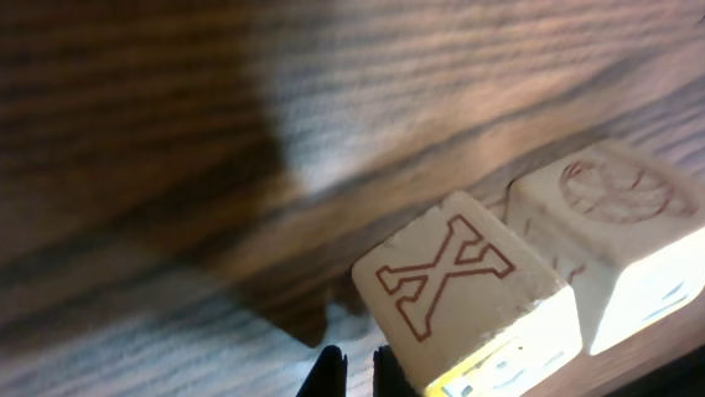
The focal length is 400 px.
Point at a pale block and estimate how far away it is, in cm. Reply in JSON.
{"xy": [471, 304], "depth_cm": 7.0}
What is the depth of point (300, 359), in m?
0.097
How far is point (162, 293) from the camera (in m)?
0.071
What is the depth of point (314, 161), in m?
0.067
